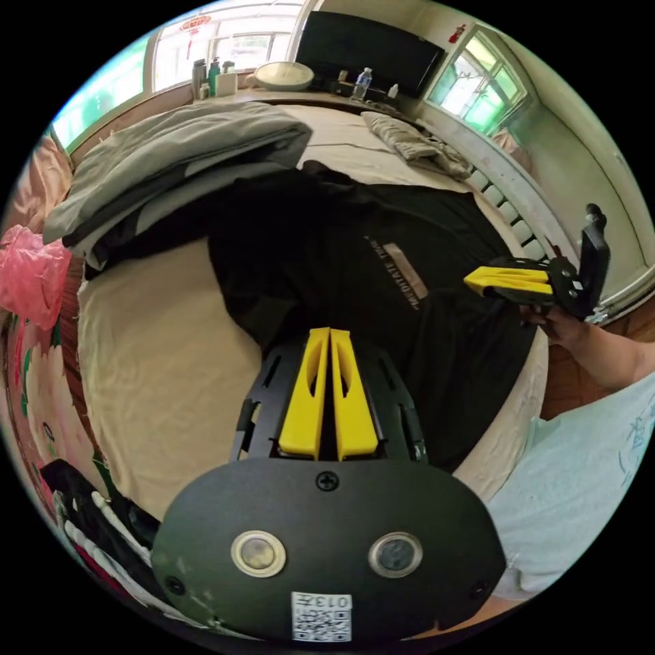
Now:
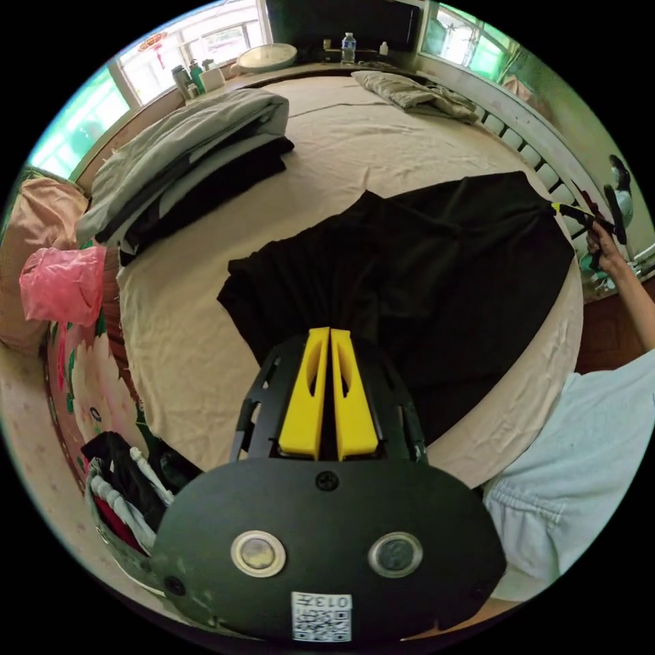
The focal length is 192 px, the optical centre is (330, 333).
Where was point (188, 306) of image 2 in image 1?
[160, 358]
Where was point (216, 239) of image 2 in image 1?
[199, 279]
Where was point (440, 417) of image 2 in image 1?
hidden
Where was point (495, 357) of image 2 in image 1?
[474, 419]
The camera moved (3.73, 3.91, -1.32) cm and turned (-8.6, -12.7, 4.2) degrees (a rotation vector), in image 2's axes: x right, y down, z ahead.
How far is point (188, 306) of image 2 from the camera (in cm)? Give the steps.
Match in image 1: (160, 358)
Lens distortion: too large to triangulate
Estimated depth ≈ 17.4 cm
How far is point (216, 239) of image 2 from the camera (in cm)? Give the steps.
Match in image 1: (199, 279)
Lens distortion: too large to triangulate
Estimated depth ≈ 18.4 cm
